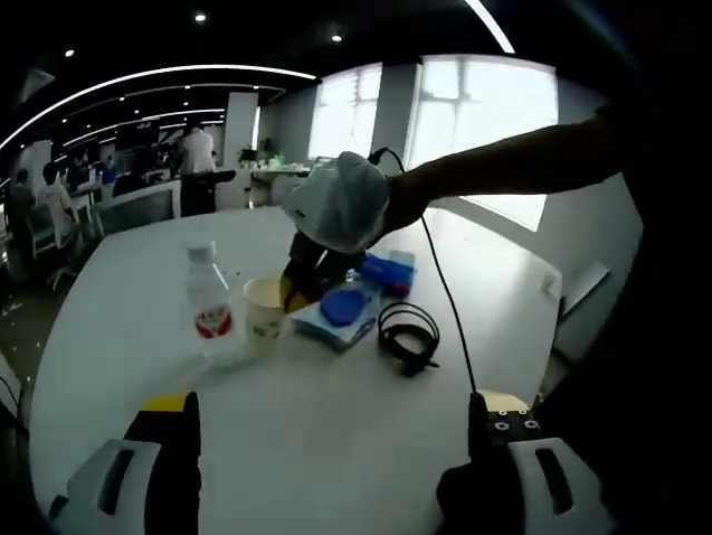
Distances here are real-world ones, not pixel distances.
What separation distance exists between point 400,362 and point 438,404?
0.305ft

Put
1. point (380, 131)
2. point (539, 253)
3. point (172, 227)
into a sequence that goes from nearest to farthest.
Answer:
1. point (172, 227)
2. point (539, 253)
3. point (380, 131)

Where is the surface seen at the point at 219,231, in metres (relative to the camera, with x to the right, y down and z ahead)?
(-0.464, -0.132, 0.713)

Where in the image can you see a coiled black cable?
[407,335]

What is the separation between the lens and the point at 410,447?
22.1cm

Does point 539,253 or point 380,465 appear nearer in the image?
point 380,465

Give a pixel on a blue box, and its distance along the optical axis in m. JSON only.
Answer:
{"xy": [388, 270], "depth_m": 0.528}

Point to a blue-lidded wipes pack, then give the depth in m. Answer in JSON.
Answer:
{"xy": [343, 312], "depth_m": 0.410}

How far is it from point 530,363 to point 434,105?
116.78 inches

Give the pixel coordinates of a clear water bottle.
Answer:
(209,307)

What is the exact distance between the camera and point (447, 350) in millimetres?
378

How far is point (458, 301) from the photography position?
1.723ft

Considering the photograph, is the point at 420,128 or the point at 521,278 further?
the point at 420,128

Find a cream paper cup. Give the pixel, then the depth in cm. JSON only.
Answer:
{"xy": [265, 308], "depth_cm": 28.3}

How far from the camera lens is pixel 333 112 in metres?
3.762

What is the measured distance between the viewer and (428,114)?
2403mm

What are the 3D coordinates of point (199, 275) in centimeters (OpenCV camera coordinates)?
(-17.1, 0.7, 22.0)

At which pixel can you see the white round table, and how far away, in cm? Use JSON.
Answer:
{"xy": [335, 413], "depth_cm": 25.4}

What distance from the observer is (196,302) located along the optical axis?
228mm

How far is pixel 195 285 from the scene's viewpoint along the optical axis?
221 millimetres

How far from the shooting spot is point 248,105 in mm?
4263

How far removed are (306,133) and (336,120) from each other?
91.6 centimetres

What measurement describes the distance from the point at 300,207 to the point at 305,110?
17.480 ft
